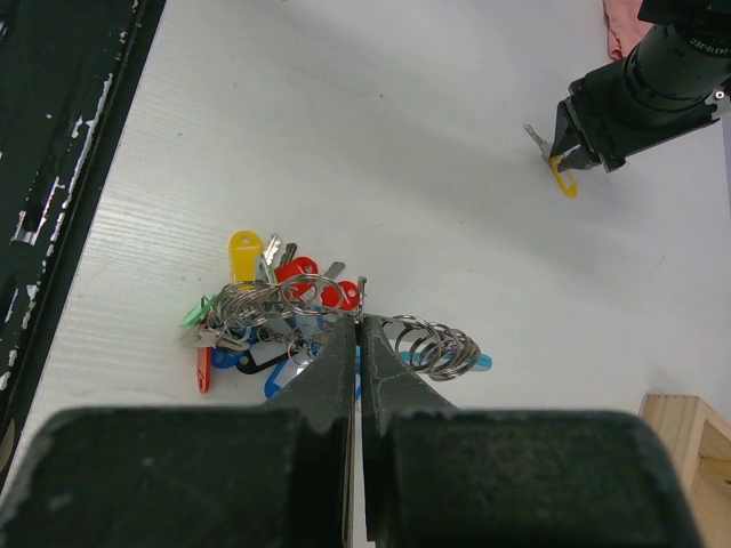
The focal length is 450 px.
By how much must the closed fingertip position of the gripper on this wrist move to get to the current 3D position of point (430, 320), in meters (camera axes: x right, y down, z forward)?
(0.053, 0.019, 0.206)

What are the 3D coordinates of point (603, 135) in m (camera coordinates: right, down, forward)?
(0.188, -0.110, 0.348)

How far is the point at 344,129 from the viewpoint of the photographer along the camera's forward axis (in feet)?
1.17

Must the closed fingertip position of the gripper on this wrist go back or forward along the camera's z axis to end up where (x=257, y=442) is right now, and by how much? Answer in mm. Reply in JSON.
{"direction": "back", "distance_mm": 117}

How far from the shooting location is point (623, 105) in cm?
33.0

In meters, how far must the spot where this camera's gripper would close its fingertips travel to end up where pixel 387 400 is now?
0.07

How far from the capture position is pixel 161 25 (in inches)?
12.16

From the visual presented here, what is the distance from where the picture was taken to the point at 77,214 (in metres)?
0.26

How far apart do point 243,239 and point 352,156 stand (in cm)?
11.2

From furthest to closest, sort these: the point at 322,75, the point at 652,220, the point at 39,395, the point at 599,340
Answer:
the point at 652,220 → the point at 599,340 → the point at 322,75 → the point at 39,395

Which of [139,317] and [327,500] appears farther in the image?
[139,317]

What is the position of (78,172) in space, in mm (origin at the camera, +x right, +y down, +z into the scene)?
(-174, -62, 268)

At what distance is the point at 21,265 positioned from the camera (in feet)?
0.81

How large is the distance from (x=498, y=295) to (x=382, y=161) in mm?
153

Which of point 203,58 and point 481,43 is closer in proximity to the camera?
point 203,58

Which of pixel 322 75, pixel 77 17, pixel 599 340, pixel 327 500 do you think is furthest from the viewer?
pixel 599 340

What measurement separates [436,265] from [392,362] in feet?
0.89

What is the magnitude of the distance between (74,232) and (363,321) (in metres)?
0.21

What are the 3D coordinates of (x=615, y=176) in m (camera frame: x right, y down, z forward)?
(0.279, -0.111, 0.494)

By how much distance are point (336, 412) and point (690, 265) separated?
598mm

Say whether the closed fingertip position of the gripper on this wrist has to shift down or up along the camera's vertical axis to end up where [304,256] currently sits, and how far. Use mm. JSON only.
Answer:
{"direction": "up", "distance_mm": 31}

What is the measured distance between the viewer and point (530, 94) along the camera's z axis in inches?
18.09

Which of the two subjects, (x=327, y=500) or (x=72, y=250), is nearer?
(x=327, y=500)

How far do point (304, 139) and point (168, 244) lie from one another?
0.419 ft

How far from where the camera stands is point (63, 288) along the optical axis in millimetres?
255

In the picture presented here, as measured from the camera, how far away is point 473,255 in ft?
1.27

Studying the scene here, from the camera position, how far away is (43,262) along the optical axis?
0.25 metres
